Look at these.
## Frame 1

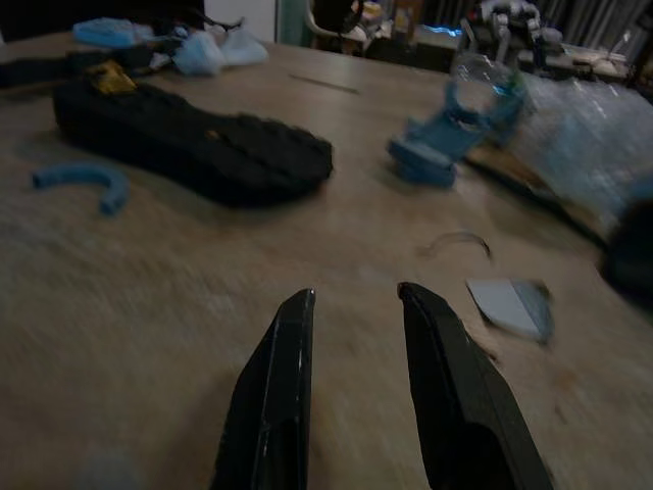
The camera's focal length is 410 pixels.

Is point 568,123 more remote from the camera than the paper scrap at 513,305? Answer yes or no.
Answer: Yes
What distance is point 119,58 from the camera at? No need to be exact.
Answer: About 43 cm.
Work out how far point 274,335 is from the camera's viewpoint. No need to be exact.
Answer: 8 cm.
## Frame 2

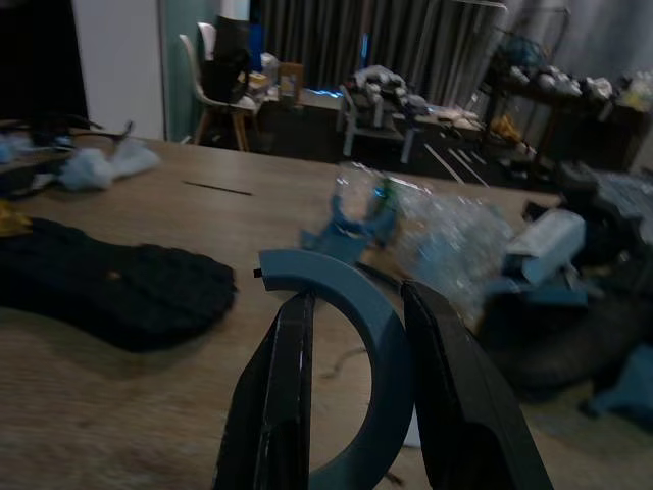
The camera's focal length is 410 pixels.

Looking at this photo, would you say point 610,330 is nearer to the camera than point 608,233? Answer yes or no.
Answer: Yes
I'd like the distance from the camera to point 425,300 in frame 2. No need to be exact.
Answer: 9 cm.
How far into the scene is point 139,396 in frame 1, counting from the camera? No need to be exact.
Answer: Its depth is about 14 cm.
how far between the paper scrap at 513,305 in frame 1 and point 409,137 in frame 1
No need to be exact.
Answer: About 16 cm apart.
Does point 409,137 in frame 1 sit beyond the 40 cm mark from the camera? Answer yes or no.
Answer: No
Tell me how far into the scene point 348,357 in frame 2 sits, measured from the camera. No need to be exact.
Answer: 28 cm from the camera.
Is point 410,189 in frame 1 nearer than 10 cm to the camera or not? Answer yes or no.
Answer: No
